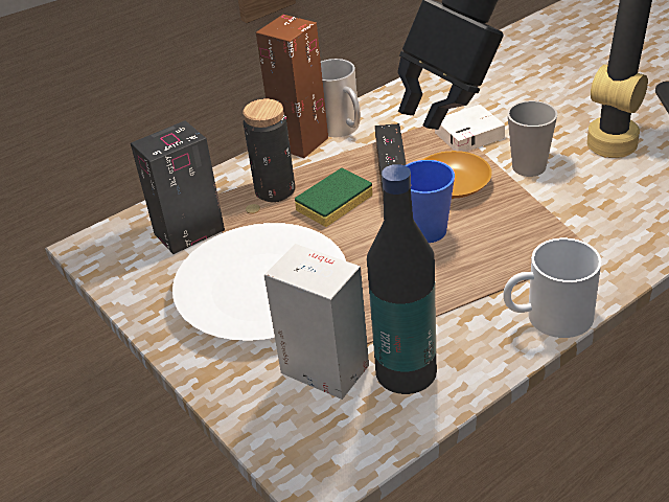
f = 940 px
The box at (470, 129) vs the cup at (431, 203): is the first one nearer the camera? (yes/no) no
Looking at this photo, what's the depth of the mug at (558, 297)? The mug at (558, 297) sits about 1.14 m away.
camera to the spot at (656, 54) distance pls Around 1.71 m.
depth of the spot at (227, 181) Close to 1.51 m.
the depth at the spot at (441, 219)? About 1.32 m from the camera.
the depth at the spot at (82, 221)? Maybe 2.89 m.
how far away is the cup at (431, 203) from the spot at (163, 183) Straight line: 0.37 m.
